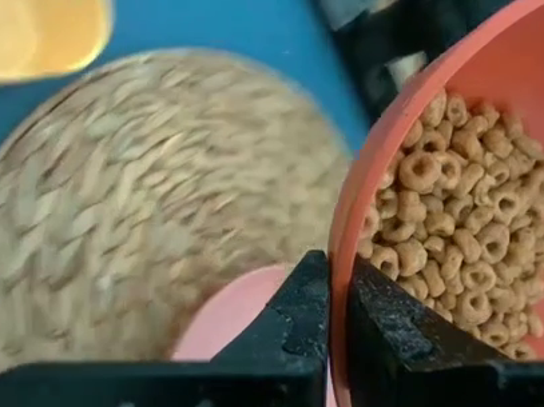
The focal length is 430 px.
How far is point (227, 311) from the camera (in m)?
0.333
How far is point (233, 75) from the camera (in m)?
0.369
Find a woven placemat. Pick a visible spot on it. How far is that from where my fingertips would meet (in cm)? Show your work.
Where the fingertips would meet: pixel (339, 267), depth ≈ 11.0 cm
Woven placemat: pixel (157, 187), depth ≈ 31.4 cm
Ahead = object depth - fingertip depth = 31.4 - 11.0 = 20.4 cm
Right of the fingertips ≈ -11.3 cm
Down from the fingertips ≈ -2.2 cm
Distance = sqrt(ahead^2 + right^2 + down^2) = sqrt(20.4^2 + (-11.3)^2 + (-2.2)^2) = 23.4 cm
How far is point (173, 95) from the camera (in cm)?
32.7
